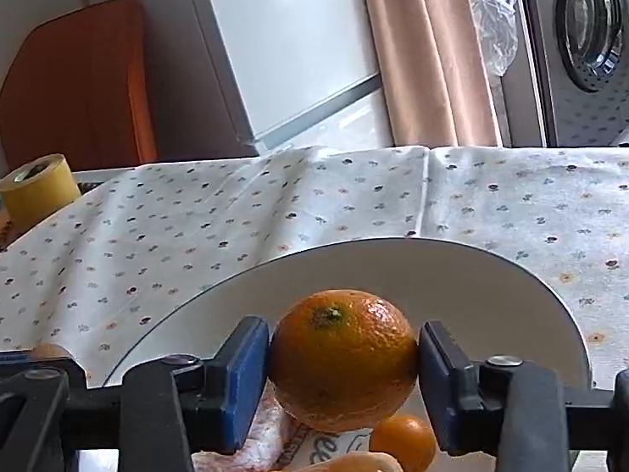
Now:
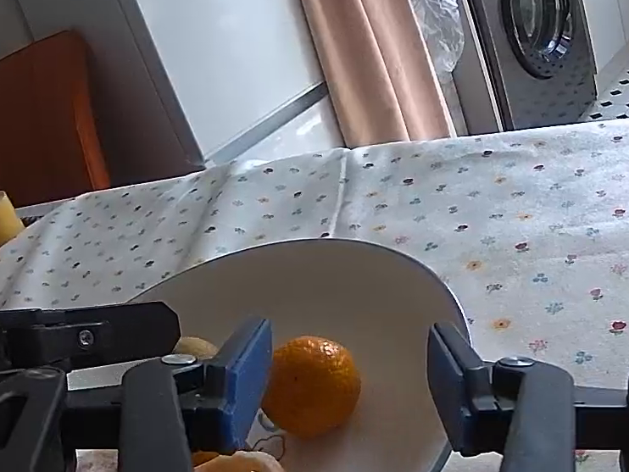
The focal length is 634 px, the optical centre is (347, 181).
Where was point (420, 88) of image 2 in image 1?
[472, 89]
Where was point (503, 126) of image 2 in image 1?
[550, 135]
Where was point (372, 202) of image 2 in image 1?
[458, 204]
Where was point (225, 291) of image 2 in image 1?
[321, 282]
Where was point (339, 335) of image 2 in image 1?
hidden
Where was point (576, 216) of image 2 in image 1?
out of view
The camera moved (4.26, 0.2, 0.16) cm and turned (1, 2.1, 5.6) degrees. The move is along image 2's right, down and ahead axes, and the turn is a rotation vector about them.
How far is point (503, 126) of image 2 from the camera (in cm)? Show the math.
Match in image 1: (550, 135)
Lens distortion: too large to triangulate
Estimated depth: about 172.2 cm
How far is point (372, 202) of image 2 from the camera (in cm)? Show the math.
Match in image 1: (458, 204)
Lens distortion: small
With the camera's turn undone = (458, 204) rotated by (-1, -2.1, -5.6) degrees = (437, 205)
Parallax in x = 437 - 372 = 65 px
Pixels from centre = 437 - 347 = 90 px
Depth = (focal length * move right - pixels from centre * move ahead) / parallax = (634 * 4.26 - 90 * 0.16) / 65 = (2700.84 - 14.4) / 65 = 2686.44 / 65 = 41.3 cm
